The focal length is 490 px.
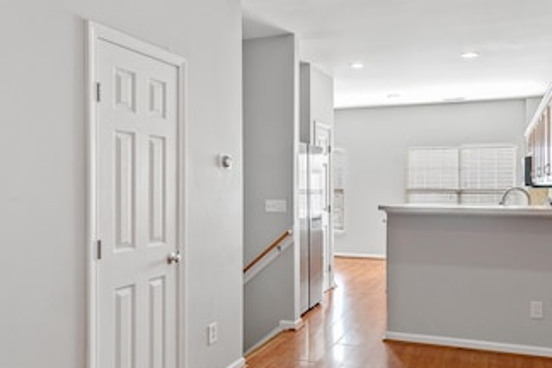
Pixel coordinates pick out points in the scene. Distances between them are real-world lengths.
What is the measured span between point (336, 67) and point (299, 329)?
3163 millimetres

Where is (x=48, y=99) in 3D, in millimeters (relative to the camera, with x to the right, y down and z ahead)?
(-989, -375, 2260)

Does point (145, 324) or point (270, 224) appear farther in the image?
point (270, 224)

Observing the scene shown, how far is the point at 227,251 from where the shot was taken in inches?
144

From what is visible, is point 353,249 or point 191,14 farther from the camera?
point 353,249

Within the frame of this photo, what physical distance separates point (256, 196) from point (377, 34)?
6.58 feet

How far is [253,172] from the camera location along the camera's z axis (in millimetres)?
5028

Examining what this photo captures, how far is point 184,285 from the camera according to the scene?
313cm

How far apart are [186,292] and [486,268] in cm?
246

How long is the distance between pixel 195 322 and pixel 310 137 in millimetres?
2818

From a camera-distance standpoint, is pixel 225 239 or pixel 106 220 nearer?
pixel 106 220

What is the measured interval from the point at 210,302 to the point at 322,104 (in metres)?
3.36

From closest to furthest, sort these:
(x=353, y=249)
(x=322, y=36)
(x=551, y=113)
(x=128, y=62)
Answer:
(x=128, y=62)
(x=551, y=113)
(x=322, y=36)
(x=353, y=249)

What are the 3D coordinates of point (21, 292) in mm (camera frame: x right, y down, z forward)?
(-1039, 444, 2153)

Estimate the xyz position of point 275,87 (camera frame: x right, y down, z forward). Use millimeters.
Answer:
(10, -956, 4854)

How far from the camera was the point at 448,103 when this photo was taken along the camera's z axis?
8438mm

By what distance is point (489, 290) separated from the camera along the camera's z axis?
3.97 metres

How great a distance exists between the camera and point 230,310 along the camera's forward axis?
145 inches

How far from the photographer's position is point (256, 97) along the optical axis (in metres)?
4.95

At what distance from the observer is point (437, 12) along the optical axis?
404cm

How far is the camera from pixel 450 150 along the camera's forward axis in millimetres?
8382

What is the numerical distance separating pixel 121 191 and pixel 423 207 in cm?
262

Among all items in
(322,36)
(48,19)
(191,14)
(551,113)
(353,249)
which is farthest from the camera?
(353,249)
